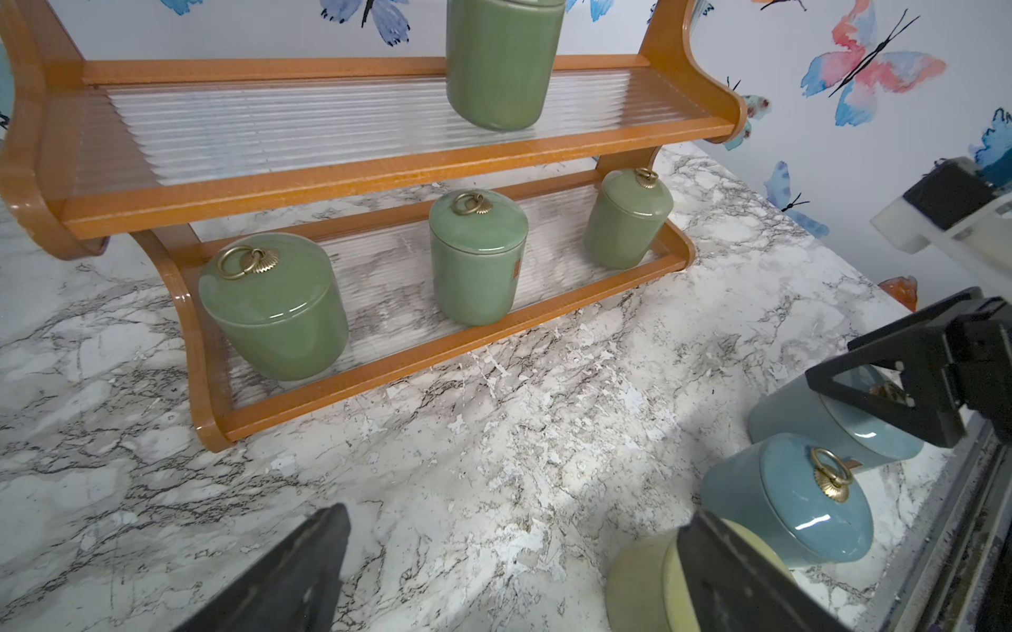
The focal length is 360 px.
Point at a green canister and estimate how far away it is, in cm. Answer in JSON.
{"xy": [500, 33], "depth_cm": 21.4}
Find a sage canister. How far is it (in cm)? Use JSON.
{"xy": [269, 284], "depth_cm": 22.1}
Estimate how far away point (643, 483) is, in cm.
29.6
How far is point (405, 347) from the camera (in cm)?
32.2
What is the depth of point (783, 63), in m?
0.576
